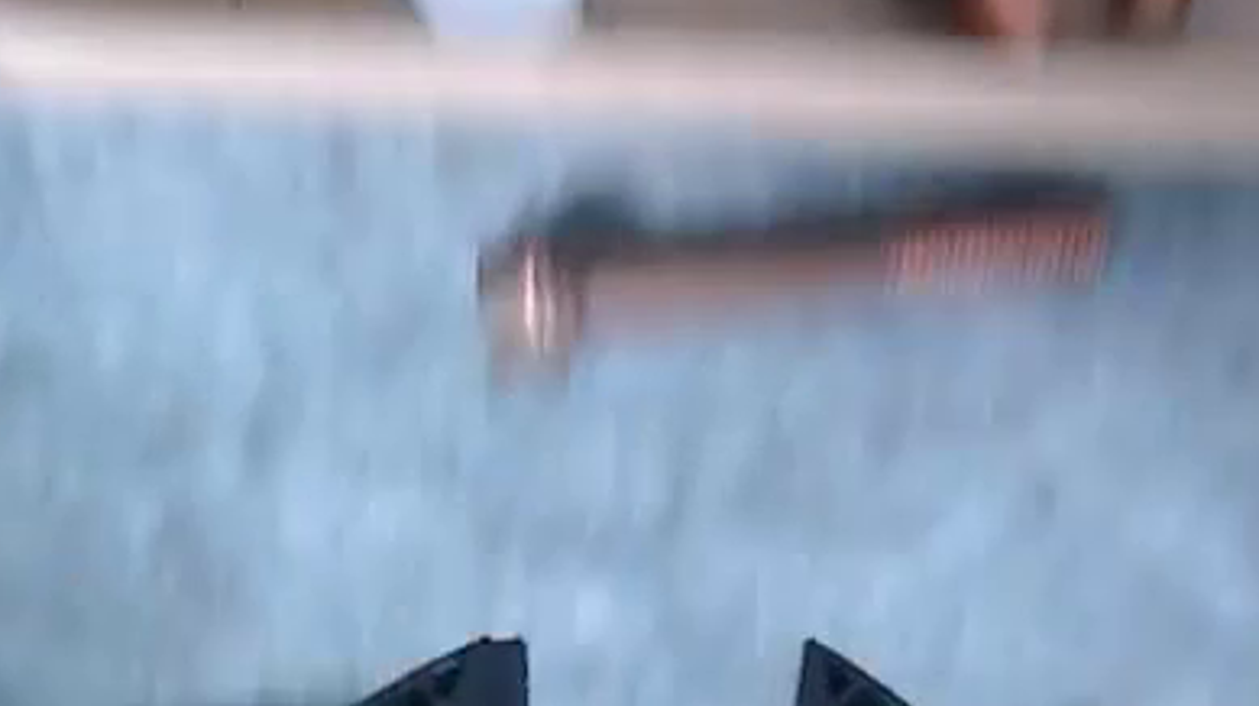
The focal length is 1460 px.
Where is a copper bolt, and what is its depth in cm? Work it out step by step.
Position in the image: (545, 289)
Endpoints: (480, 303), (1100, 263)
Size in pixels = sqrt((1100 - 480)^2 + (303 - 263)^2) = 621 px
True size ≈ 7.7 cm
Depth = focal length * true size / size in pixels = 1460 * 7.7 / 621 = 18.1 cm
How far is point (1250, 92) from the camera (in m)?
0.111
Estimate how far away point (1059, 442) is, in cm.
18.7
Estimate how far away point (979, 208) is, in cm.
17.6
